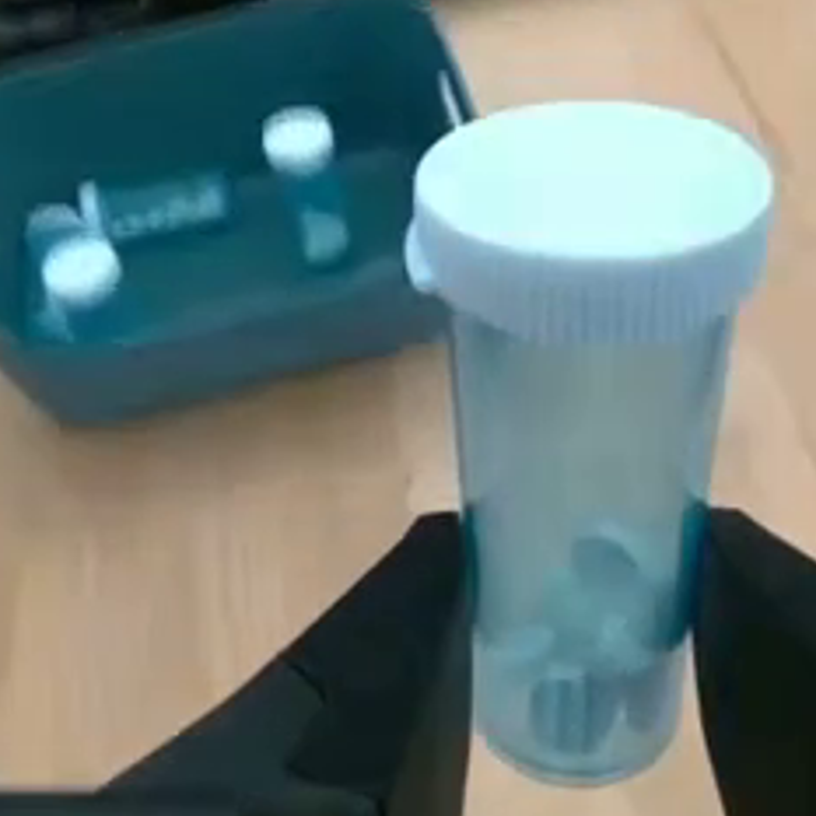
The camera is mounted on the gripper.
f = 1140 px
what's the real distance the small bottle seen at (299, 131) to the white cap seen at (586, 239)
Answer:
Looks like 38 cm.
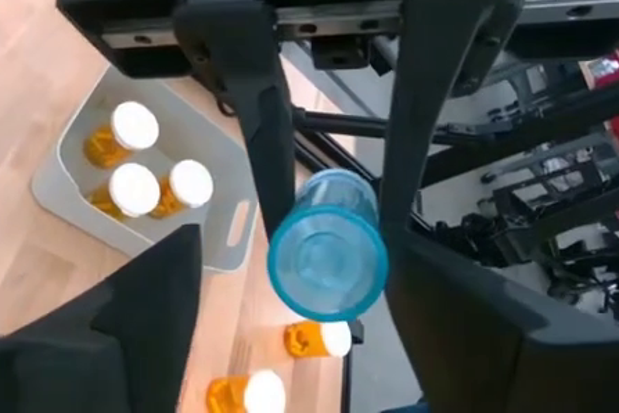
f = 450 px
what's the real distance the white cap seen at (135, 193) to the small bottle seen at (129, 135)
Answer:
Looks like 5 cm.
